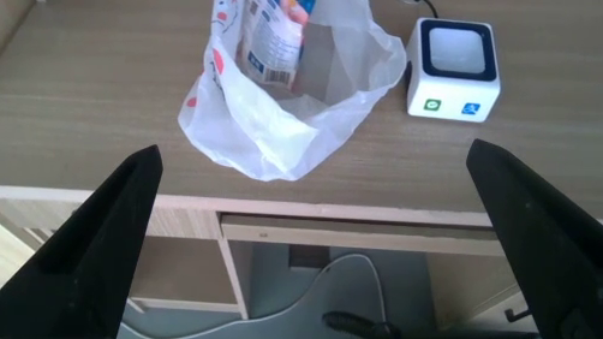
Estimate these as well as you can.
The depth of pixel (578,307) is 3.3 in.
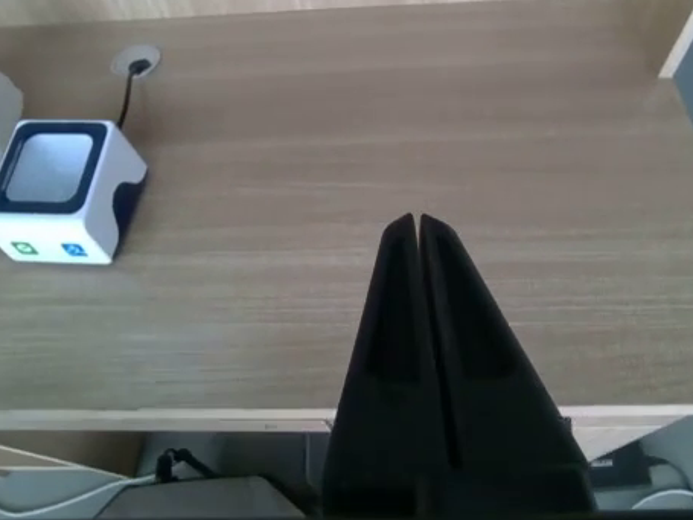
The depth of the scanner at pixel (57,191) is 15.5 in.
